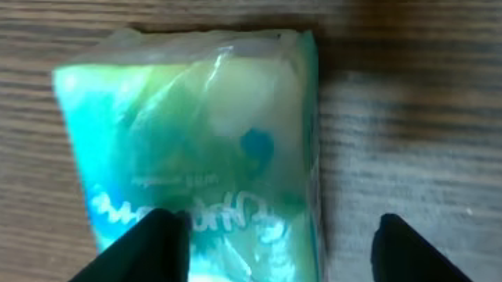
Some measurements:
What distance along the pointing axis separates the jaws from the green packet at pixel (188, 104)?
0.006 m or so.
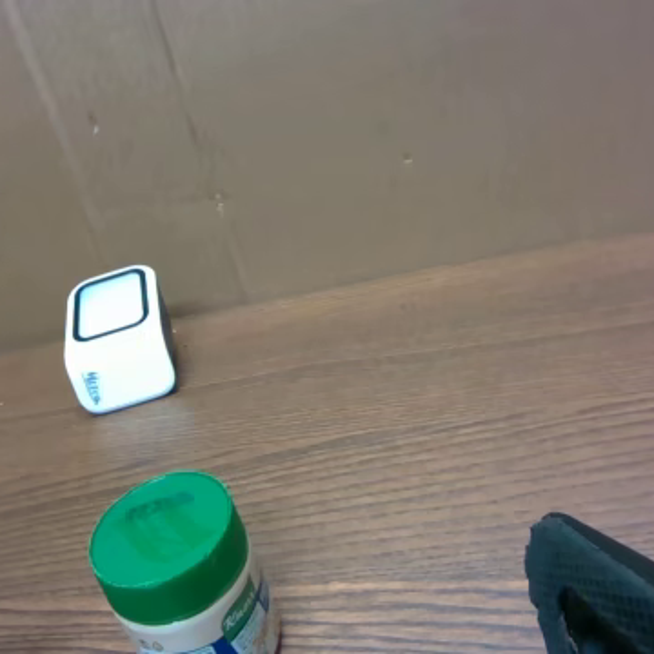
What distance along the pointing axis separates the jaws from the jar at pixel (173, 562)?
0.101 m or so.
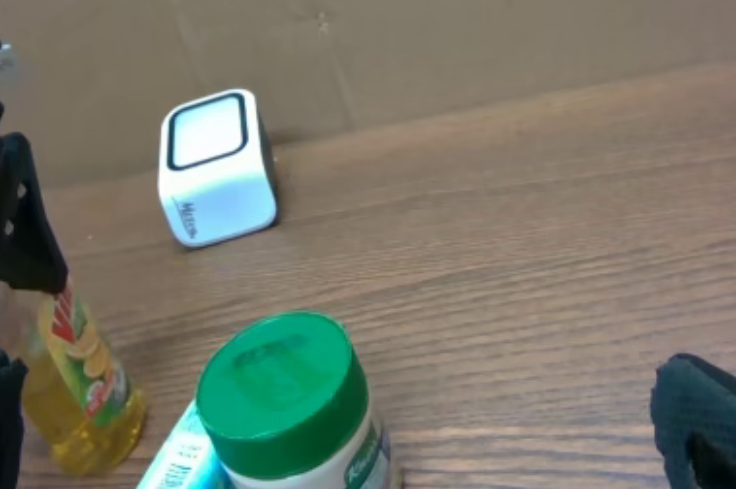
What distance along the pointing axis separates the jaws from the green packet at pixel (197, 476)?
0.109 m or so.
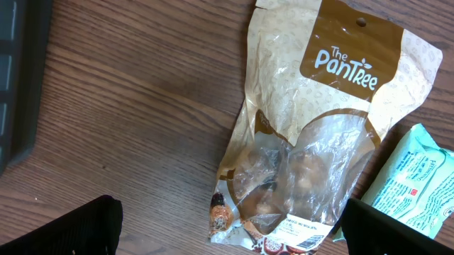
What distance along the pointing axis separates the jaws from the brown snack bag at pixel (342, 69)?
0.090 m or so.
